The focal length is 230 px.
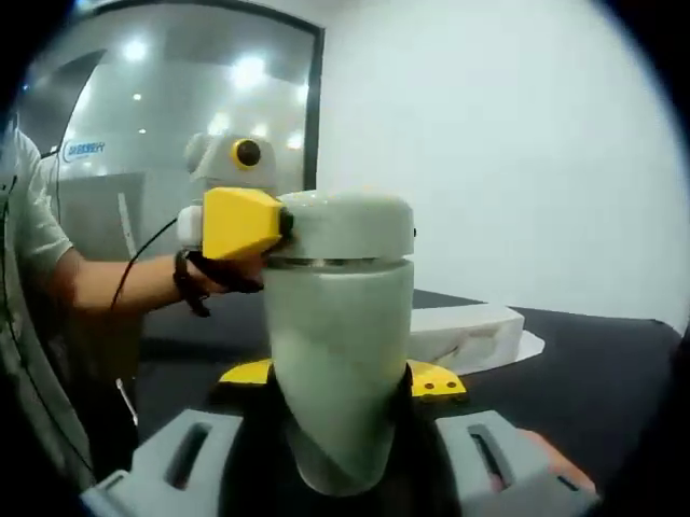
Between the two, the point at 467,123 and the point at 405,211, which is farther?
the point at 467,123

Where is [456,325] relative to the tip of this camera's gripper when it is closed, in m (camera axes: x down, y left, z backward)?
(0.015, -0.106, -0.082)

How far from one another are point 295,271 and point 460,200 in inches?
23.56

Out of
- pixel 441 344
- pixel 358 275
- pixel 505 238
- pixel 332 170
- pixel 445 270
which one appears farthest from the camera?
pixel 332 170

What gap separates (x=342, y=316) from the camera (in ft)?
0.22

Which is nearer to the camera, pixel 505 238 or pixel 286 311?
pixel 286 311

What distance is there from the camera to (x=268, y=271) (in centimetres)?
7.5

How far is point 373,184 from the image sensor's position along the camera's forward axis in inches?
30.01

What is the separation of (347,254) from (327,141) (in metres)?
1.02

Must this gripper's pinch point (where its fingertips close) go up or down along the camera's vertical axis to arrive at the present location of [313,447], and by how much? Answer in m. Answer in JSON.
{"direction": "down", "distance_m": 0.034}

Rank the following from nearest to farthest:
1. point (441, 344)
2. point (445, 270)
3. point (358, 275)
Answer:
point (358, 275) < point (441, 344) < point (445, 270)

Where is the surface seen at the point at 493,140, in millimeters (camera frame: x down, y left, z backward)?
(-309, -390, -444)

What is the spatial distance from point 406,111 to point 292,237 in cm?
76.8

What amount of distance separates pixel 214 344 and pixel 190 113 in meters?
0.88

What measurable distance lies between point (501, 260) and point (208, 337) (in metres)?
0.64

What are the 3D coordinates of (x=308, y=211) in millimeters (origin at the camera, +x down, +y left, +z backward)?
(-14, 10, -65)

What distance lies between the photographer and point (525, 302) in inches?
16.58

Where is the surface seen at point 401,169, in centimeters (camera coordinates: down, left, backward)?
(-28.3, -18.3, -67.2)

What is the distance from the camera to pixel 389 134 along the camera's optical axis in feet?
2.25

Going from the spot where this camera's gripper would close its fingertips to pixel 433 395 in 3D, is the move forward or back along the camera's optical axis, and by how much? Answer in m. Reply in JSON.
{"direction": "back", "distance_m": 0.058}

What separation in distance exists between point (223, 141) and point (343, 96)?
946mm

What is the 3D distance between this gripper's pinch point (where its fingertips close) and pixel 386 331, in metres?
0.06

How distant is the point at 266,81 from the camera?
31.25 inches

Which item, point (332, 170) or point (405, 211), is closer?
point (405, 211)

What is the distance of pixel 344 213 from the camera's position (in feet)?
0.21

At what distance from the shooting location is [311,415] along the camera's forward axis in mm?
76

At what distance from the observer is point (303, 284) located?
0.07 meters
